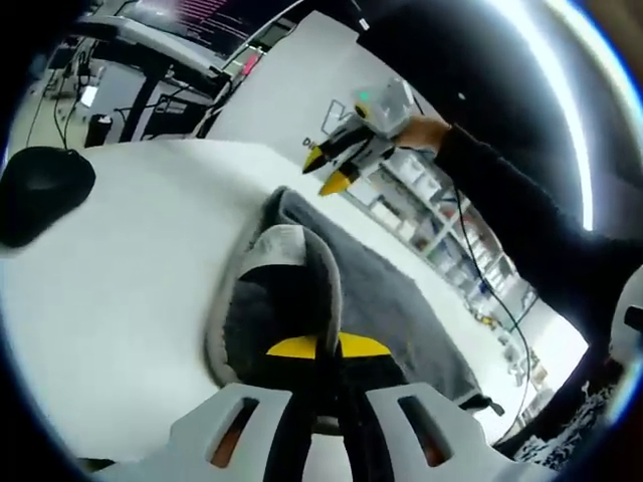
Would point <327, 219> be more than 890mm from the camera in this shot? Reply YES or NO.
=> NO
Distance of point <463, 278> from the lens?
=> 3082mm
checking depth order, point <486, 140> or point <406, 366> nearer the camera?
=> point <406, 366>
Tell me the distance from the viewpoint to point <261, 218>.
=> 239mm
